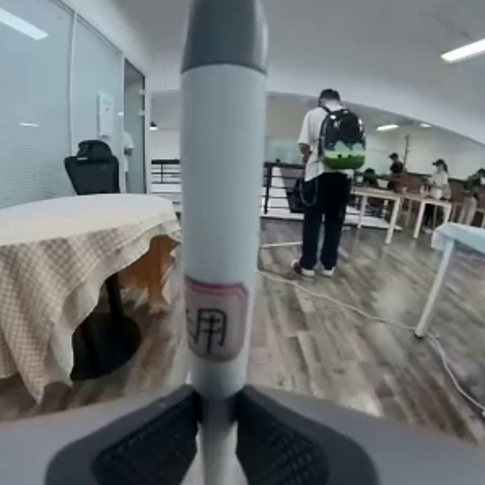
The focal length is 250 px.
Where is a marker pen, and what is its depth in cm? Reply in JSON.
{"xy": [223, 166], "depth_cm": 6.6}
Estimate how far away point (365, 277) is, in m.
2.19
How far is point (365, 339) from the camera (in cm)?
136.1
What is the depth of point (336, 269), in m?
2.35
